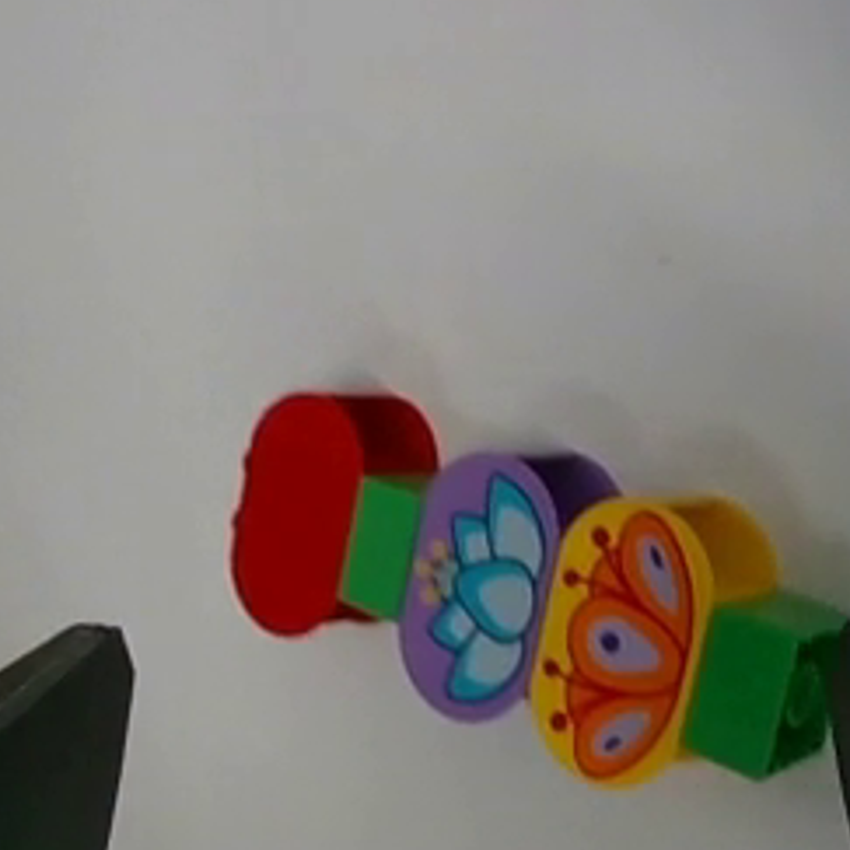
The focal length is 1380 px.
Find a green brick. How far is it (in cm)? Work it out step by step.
Location: (760, 718)
Opposite edges: (746, 773), (788, 593)
Size in the image = √((788 - 746)² + (773 - 593)²) = 185 px
Real size ≈ 3.8 cm
Distance = focal length × real size / size in the image = 1380 × 3.8 / 185 = 28.3 cm
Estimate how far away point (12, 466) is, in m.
0.460
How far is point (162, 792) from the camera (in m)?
0.420
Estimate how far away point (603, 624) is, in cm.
29.3
